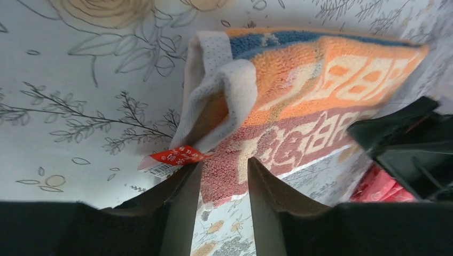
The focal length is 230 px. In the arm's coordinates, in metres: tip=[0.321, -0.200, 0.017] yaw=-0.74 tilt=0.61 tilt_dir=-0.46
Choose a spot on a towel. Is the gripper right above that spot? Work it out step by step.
Towel: at (282, 84)
Spot straight below the gripper: (223, 160)
Gap right in the image ≈ 0.028 m
Gap up in the image ≈ 0.053 m
Image right, in the arm's axes = (cos(yaw), sin(yaw)) = (cos(-0.74), sin(-0.74)) = (0.738, -0.674)
Image up, in the arm's axes = (-sin(yaw), cos(yaw)) = (0.674, 0.738)
Move = gap right * image right + gap up * image up = 0.028 * (0.738, -0.674) + 0.053 * (0.674, 0.738) = (0.056, 0.020) m
New position = tip + move = (0.321, -0.200) + (0.056, 0.020) = (0.377, -0.180) m
Distance to move = sqrt(0.056^2 + 0.020^2) = 0.059 m
Lined up (within 0.02 m)? 0.059 >= 0.02, so no
